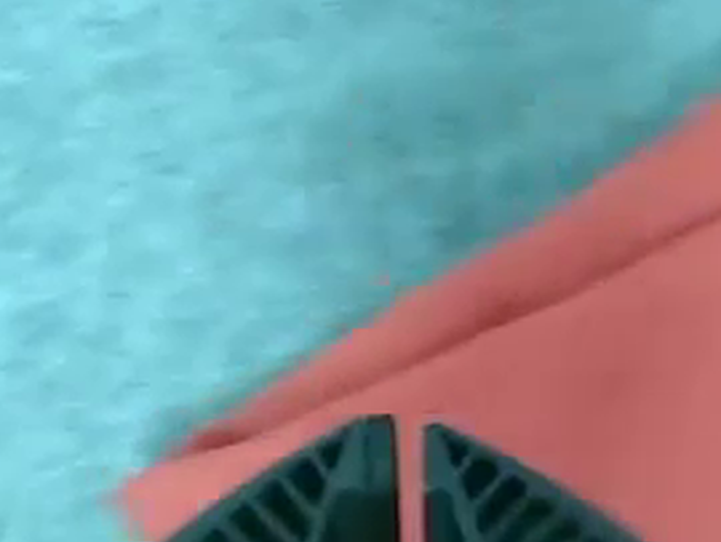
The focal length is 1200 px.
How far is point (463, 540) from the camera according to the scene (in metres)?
0.11

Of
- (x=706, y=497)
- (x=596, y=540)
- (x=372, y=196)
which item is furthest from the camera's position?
(x=372, y=196)

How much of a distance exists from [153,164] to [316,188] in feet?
0.12

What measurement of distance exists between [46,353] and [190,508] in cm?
4.4

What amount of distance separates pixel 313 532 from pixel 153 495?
0.14 m

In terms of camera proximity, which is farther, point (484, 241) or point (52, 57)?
point (52, 57)

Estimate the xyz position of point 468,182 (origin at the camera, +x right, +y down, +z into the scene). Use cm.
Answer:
(2.2, -1.8, 24.5)

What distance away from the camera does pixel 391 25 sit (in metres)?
0.25

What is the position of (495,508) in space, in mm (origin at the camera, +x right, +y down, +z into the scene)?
(13, 23, 118)

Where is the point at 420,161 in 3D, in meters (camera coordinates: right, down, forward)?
(0.012, -0.023, 0.248)

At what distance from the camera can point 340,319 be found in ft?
0.80

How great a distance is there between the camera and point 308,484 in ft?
0.41

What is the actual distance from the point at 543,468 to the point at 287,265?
0.216 ft

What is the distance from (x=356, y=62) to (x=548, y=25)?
1.62 inches

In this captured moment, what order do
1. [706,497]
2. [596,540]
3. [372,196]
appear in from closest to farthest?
[596,540], [706,497], [372,196]

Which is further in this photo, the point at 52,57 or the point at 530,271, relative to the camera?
the point at 52,57

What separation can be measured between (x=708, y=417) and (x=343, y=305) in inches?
2.98

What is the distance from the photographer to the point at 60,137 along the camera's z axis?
0.26 meters

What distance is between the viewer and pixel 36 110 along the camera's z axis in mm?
264

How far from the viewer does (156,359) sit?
24.9 centimetres

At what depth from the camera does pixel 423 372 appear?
0.24 metres

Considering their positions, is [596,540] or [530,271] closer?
[596,540]

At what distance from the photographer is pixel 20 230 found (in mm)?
259
